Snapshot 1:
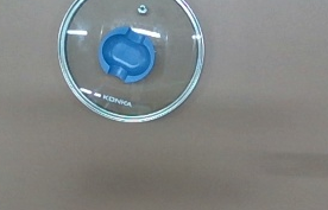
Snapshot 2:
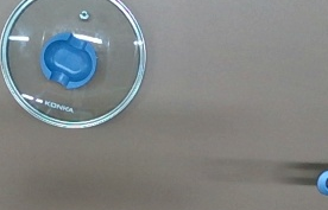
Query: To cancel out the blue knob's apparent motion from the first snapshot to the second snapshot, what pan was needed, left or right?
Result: Left.
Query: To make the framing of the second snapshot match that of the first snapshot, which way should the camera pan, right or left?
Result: Left.
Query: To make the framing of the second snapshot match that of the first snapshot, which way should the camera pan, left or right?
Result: Left.
